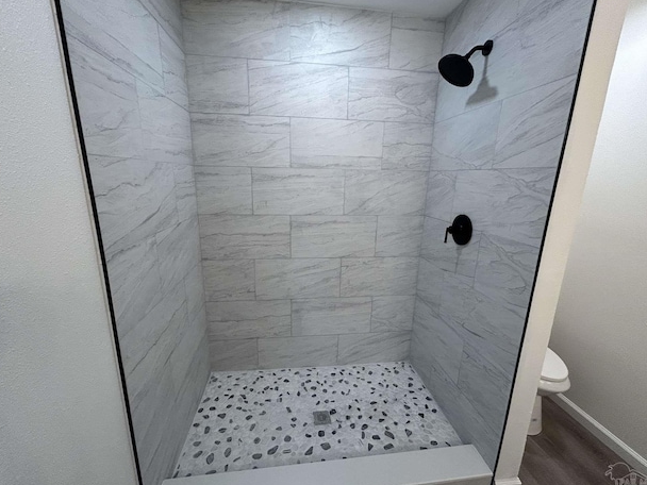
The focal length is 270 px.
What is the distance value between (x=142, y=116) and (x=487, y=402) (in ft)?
6.63

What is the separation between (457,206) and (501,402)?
1.00 m

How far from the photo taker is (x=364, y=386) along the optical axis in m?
1.91

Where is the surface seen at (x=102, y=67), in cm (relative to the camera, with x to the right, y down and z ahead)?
(-68, -54, 82)

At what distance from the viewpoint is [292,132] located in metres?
1.67

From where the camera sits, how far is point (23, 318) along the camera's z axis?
55cm

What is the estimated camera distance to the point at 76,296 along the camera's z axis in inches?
27.7

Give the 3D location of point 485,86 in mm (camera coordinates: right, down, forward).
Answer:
(801, -769, 1315)

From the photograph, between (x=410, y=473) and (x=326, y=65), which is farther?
(x=326, y=65)

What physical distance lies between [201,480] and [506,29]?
2478mm

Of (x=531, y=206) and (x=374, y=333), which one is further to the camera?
(x=374, y=333)

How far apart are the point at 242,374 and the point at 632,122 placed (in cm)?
291

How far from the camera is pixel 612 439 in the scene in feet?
5.01

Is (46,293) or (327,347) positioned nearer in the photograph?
(46,293)

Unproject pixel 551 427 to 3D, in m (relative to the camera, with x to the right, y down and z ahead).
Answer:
(1.45, 1.18, 1.68)

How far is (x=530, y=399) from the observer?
1203 millimetres

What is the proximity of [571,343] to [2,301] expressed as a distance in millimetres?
2697

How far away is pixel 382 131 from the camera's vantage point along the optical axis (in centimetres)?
174

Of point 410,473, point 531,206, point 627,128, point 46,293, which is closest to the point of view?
point 46,293

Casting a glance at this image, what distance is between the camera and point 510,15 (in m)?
1.17

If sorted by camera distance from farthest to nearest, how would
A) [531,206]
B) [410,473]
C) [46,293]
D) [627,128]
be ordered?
1. [627,128]
2. [410,473]
3. [531,206]
4. [46,293]

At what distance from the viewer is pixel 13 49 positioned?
55 cm

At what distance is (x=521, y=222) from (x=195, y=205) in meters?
1.74
